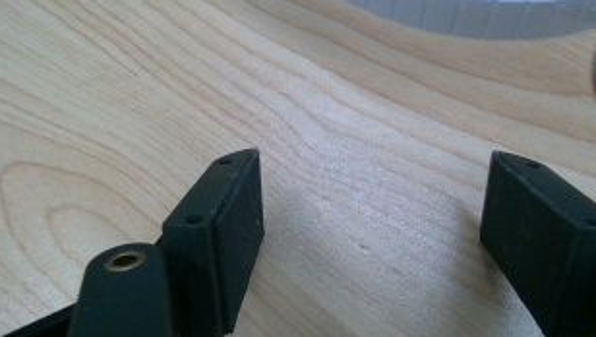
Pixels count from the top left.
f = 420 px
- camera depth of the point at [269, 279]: 10.3 centimeters
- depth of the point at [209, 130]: 12.5 centimeters
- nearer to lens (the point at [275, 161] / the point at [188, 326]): The point at [188, 326]
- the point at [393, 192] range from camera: 11.0 centimeters
